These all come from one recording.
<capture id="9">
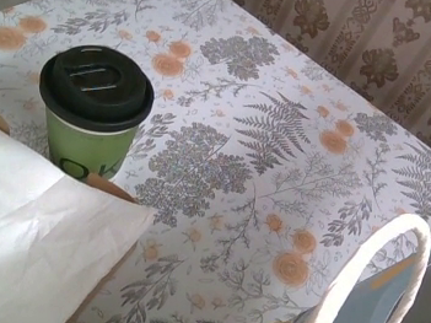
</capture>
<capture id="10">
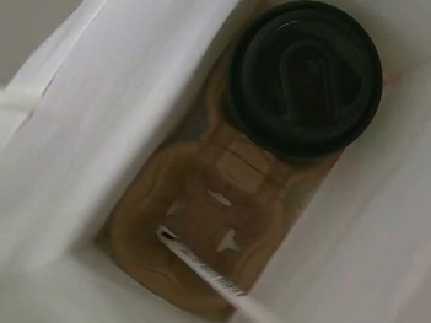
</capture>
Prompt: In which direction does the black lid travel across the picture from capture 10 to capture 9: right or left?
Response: left

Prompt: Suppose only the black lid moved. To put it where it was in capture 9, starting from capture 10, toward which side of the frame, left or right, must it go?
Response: left

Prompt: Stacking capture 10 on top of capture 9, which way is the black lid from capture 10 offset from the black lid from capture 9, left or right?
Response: right

